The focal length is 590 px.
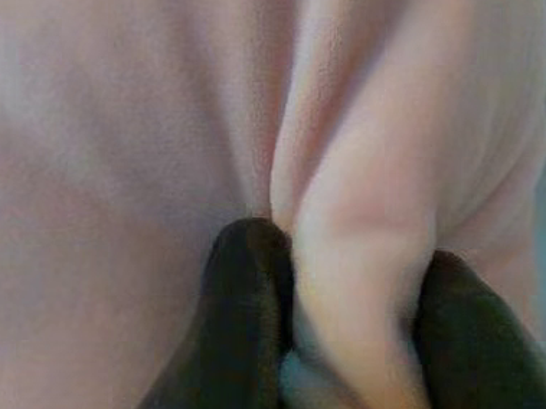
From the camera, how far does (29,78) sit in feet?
0.283

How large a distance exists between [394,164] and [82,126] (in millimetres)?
46

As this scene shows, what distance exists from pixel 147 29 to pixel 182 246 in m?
0.033

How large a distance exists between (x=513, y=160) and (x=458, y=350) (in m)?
0.058

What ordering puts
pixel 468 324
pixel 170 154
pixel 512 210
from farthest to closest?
pixel 512 210, pixel 170 154, pixel 468 324

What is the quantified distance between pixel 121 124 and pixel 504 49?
63 millimetres

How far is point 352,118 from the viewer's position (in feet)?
0.283

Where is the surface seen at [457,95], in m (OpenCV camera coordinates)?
(0.028, -0.016, 0.089)

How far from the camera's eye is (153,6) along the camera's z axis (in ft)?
0.283

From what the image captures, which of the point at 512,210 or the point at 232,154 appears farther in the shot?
the point at 512,210

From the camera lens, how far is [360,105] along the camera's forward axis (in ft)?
0.283

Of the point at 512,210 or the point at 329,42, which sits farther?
the point at 512,210

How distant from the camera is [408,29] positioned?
0.087 m

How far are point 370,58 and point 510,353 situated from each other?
0.149ft

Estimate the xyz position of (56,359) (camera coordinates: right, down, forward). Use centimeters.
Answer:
(-3.1, 2.3, 8.6)

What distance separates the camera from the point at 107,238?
9.1 cm

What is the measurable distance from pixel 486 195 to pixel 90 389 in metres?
0.077

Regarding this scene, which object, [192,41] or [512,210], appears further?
[512,210]

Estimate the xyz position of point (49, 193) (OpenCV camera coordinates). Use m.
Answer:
(-0.033, -0.001, 0.089)

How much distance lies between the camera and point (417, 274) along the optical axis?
0.260ft

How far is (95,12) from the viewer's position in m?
0.086

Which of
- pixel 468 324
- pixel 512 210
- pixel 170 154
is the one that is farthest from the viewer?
pixel 512 210

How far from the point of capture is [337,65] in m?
0.085
